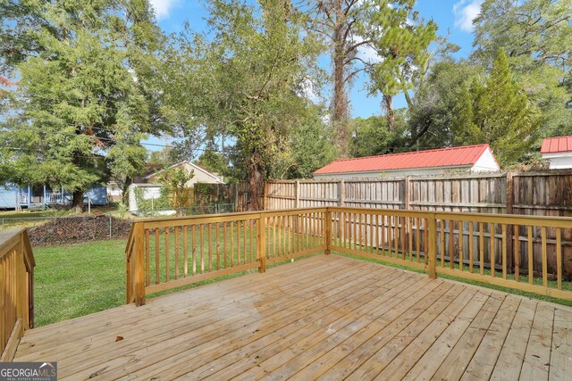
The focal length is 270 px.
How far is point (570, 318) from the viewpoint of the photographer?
2402 millimetres

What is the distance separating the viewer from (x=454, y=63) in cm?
1506

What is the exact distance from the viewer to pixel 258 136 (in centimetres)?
802

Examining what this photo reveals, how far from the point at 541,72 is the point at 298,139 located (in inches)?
549

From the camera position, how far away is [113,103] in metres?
14.2

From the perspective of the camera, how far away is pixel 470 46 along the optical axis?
55.6 ft

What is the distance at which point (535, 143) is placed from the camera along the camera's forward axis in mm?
12516

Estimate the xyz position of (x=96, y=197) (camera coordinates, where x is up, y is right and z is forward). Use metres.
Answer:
(-0.60, -15.94, 22.25)

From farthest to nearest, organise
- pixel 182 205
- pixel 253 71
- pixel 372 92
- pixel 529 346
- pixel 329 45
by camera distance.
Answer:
pixel 372 92 > pixel 182 205 > pixel 329 45 > pixel 253 71 > pixel 529 346

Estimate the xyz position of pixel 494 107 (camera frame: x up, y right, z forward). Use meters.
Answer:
(3.61, 9.06, 11.51)

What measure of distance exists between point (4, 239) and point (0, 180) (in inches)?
612

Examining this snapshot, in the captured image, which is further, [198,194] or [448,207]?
[198,194]

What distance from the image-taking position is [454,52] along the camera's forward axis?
16.5 meters

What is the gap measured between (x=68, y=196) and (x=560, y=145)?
2795 cm

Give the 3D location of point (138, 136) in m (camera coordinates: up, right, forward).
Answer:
(2.95, -8.13, 14.56)

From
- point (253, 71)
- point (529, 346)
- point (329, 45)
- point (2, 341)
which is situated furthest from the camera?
point (329, 45)

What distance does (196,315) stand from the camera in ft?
8.21

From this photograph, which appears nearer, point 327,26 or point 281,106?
point 281,106

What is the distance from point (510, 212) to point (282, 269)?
12.6 ft

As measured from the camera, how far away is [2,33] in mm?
13281

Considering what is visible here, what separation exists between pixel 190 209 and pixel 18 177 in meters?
9.19

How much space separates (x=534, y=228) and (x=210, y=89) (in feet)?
25.0

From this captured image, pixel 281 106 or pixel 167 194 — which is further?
pixel 167 194
